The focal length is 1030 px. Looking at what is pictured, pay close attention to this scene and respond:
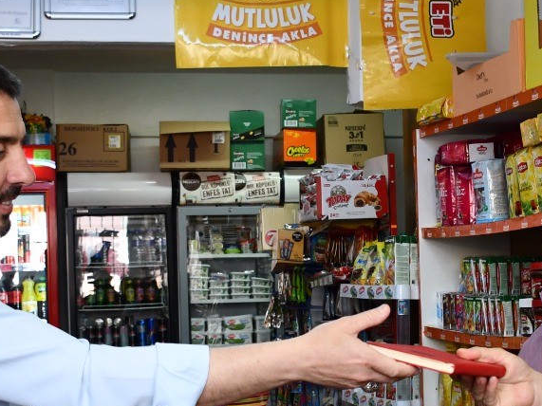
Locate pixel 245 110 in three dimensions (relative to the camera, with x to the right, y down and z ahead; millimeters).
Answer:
(-220, -847, 9736)

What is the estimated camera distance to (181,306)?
9284 millimetres

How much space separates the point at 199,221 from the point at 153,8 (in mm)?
3223

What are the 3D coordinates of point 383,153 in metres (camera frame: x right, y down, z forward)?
(0.84, -0.37, 7.64)

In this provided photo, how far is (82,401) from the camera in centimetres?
197

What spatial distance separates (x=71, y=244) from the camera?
9278mm

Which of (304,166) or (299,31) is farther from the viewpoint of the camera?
(304,166)

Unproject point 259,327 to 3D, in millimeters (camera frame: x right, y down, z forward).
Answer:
(-96, 1130, 9387)

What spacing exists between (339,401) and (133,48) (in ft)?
8.51

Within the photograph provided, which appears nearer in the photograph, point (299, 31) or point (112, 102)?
point (299, 31)

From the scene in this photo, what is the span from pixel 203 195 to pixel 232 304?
1.05m

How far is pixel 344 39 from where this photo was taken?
662 centimetres

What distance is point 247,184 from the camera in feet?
30.4

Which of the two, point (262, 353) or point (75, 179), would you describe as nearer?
point (262, 353)

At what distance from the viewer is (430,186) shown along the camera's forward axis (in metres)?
5.58

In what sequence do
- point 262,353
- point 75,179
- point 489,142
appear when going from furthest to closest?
point 75,179
point 489,142
point 262,353

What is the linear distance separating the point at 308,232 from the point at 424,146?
1.72 metres

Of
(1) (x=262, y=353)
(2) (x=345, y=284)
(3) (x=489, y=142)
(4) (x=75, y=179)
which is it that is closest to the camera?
(1) (x=262, y=353)

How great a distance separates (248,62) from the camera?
6.48 meters

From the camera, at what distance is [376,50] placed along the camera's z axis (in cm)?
643

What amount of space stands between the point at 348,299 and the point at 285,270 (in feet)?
4.31

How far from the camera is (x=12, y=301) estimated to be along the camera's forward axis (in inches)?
357

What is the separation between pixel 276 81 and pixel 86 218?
217 centimetres
